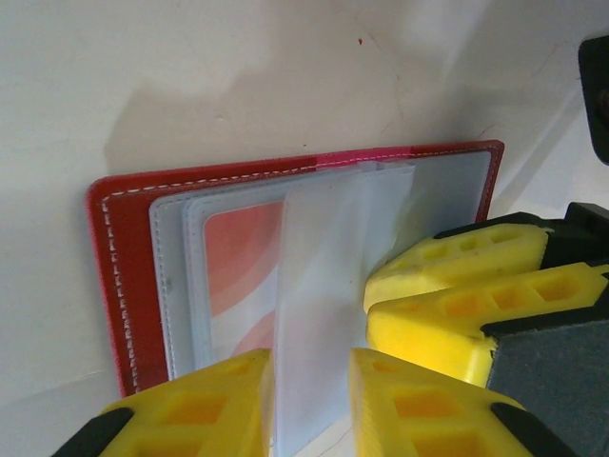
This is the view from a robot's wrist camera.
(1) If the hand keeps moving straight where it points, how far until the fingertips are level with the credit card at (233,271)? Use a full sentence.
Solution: In the gripper's forward direction, the gap from the tips to the credit card at (233,271) measures 0.014 metres.
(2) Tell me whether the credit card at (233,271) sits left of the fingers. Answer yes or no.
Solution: yes
